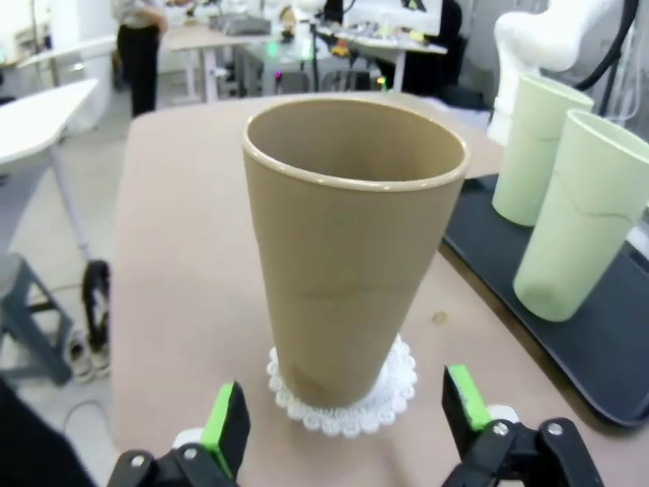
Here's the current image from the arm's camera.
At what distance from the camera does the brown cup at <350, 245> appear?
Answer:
11.3 cm.
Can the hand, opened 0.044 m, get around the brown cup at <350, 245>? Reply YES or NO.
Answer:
NO.
